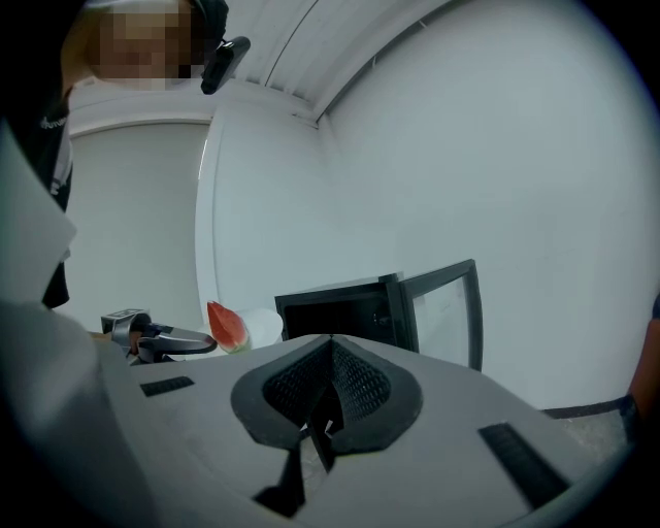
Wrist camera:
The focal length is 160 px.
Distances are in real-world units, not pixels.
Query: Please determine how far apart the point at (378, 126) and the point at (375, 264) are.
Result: 101.8 centimetres.
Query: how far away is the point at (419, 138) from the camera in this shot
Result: 71.7 centimetres.
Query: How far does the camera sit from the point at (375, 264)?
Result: 104.1 centimetres.
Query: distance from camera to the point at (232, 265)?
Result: 74.5 centimetres.
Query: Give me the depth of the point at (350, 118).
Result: 106.4 centimetres.
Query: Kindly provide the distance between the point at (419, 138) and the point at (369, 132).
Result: 41.7 centimetres.
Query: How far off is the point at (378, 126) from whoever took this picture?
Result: 89.5 centimetres.
